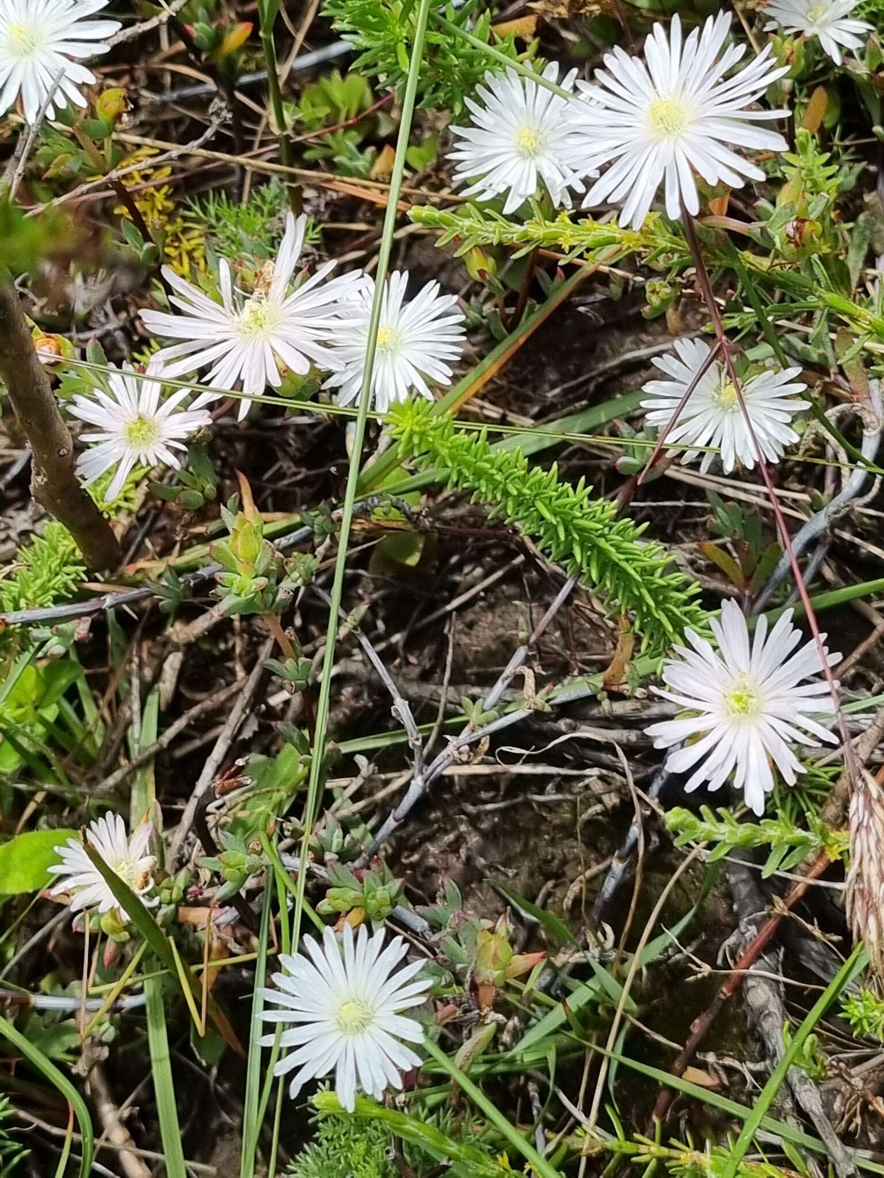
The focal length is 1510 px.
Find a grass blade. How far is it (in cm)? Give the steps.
Location: (159, 943)
Edges: (84, 846), (244, 1053)
Size in pixels = sqrt((244 - 84)**2 + (1053 - 846)**2) = 262 px
Real size ~ 4.6 cm
Depth = focal length * real size / size in pixels = 1510 * 4.6 / 262 = 26.5 cm
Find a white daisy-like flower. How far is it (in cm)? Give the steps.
Location: (672, 119)
Edges: (580, 173), (771, 60)
Size in pixels = sqrt((771 - 580)**2 + (173 - 60)**2) = 222 px
Real size ~ 3.8 cm
Depth = focal length * real size / size in pixels = 1510 * 3.8 / 222 = 25.8 cm
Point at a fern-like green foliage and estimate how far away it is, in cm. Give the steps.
Location: (559, 523)
Edges: (396, 405), (702, 624)
Size in pixels = sqrt((702 - 396)**2 + (624 - 405)**2) = 376 px
Real size ~ 6.3 cm
Depth = focal length * real size / size in pixels = 1510 * 6.3 / 376 = 25.3 cm
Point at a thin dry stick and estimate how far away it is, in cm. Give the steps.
Location: (771, 493)
Edges: (681, 210), (856, 780)
Size in pixels = sqrt((856 - 681)**2 + (780 - 210)**2) = 596 px
Real size ~ 9.9 cm
Depth = focal length * real size / size in pixels = 1510 * 9.9 / 596 = 25.1 cm
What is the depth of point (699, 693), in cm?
25.1
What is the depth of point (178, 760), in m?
0.311
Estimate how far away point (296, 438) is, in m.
0.322
